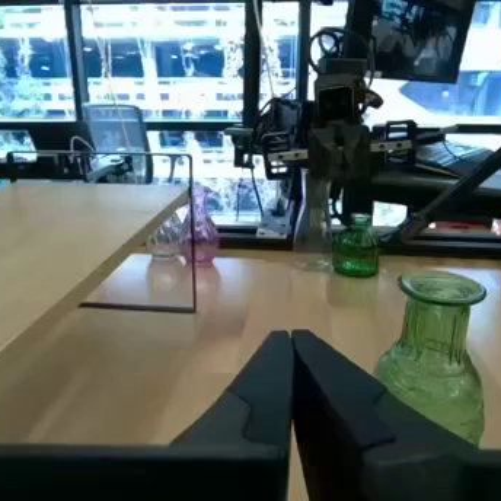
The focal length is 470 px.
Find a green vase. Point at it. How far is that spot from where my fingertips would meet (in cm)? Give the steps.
Where the fingertips would meet: pixel (286, 349), depth ≈ 11.0 cm
Green vase: pixel (428, 373), depth ≈ 27.4 cm
Forward = object depth - fingertip depth = 27.4 - 11.0 = 16.4 cm
Right of the fingertips ≈ 9.8 cm
Down from the fingertips ≈ 4.3 cm
Distance = √(forward² + right² + down²) = √(16.4² + 9.8² + 4.3²) = 19.6 cm
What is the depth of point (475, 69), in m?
2.893
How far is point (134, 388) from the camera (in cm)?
40.2
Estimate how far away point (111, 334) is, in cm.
49.0
